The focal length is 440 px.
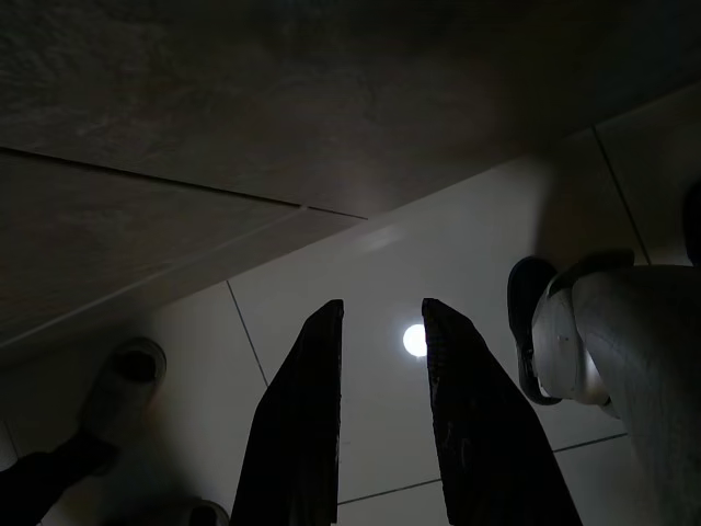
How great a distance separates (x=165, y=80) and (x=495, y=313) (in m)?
0.575

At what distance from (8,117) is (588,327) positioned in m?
0.249

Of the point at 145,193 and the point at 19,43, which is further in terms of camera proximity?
the point at 145,193

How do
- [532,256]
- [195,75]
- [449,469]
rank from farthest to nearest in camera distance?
[532,256], [195,75], [449,469]

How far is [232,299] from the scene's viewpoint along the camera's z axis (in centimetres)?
71.4

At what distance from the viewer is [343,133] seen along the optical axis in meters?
0.204

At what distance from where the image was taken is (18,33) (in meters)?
0.077

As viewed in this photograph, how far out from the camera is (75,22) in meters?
0.079

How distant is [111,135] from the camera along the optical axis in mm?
128

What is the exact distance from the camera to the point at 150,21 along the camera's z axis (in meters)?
0.085

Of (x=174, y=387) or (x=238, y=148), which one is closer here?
(x=238, y=148)

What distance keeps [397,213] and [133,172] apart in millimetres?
491

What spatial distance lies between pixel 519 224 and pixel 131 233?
1.635 ft

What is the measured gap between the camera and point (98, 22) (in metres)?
0.081

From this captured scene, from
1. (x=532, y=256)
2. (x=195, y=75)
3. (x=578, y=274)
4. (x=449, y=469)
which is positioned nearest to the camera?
(x=449, y=469)

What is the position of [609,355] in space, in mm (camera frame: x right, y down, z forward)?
(121, 41, 201)

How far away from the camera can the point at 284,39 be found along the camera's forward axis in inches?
4.20

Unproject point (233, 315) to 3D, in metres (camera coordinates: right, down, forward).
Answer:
(-0.191, 0.077, 0.716)

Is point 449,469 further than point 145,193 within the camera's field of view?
No

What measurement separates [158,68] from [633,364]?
0.666 feet

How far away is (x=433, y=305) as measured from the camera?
0.325ft

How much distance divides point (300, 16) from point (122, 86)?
0.150 ft

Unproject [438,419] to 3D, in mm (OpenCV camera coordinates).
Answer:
(18, 30, 86)
